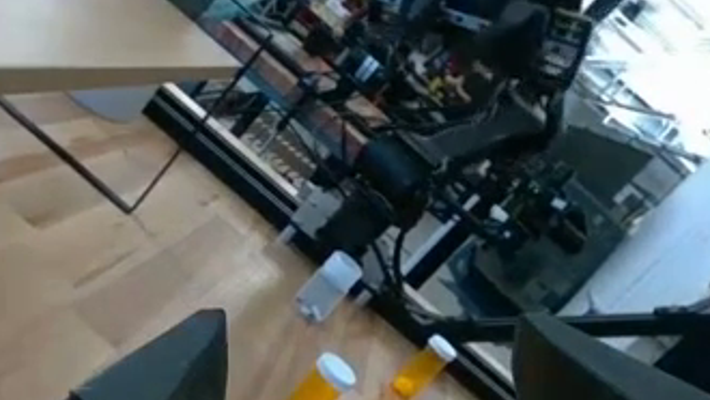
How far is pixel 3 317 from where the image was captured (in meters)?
0.350

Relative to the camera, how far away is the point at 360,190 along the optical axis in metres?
0.761

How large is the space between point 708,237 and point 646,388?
418.0cm

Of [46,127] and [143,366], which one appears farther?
[46,127]

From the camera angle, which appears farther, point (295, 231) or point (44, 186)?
point (295, 231)

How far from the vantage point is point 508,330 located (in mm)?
769

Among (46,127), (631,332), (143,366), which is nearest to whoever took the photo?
(143,366)

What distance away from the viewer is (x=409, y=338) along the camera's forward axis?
77.0cm

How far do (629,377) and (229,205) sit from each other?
0.652m

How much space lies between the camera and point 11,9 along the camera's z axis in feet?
0.862

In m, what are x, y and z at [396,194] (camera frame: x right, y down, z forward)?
(0.043, -0.005, 0.741)

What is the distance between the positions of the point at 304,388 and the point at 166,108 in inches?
17.21

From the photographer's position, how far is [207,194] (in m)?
0.697

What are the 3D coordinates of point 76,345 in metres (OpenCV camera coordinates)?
(-0.154, 0.080, 0.373)

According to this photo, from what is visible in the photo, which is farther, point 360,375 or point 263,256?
point 263,256

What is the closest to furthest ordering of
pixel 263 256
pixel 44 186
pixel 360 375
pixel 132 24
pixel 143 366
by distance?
pixel 143 366 → pixel 132 24 → pixel 44 186 → pixel 360 375 → pixel 263 256

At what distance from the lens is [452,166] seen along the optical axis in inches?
28.53

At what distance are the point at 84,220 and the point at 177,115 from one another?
31.2 centimetres

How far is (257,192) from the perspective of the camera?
76.7cm

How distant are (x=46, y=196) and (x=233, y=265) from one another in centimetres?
17.9

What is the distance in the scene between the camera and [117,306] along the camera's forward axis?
0.430 meters

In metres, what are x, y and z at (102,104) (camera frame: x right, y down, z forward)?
(-0.244, -0.092, 0.664)

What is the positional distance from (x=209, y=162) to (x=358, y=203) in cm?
17.0
